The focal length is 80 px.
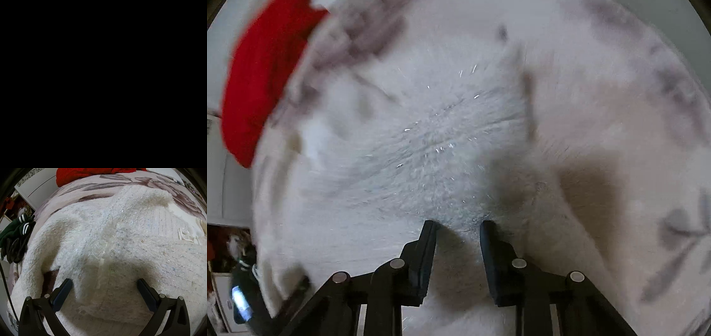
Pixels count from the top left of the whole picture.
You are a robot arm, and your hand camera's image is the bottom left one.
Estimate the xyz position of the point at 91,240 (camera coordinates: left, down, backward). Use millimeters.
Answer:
(17, -19, -107)

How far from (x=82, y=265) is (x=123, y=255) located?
0.182ft

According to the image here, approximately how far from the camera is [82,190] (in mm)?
187

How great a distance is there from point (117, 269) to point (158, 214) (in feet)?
0.408

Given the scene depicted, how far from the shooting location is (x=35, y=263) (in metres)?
0.091

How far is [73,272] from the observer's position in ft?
0.332

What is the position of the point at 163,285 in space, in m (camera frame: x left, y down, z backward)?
(-0.078, 0.039, -0.073)

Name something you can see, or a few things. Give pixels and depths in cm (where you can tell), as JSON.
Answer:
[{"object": "large fluffy white sweater", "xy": [116, 240], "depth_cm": 10.6}, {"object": "red garment", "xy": [84, 173]}, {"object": "floral bedspread", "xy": [90, 189], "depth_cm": 17.8}]

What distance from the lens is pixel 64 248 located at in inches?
4.57

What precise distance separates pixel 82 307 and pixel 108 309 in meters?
0.034

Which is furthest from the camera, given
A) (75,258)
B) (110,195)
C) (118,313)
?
(110,195)

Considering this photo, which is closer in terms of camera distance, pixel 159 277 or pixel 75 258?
pixel 159 277

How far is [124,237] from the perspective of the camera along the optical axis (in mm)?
106

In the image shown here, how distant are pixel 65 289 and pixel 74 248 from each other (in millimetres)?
58

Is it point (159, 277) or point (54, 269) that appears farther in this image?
point (54, 269)

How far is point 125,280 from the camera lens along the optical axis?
91 millimetres

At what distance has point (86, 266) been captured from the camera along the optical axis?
10.2 centimetres

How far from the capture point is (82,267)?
0.333 ft
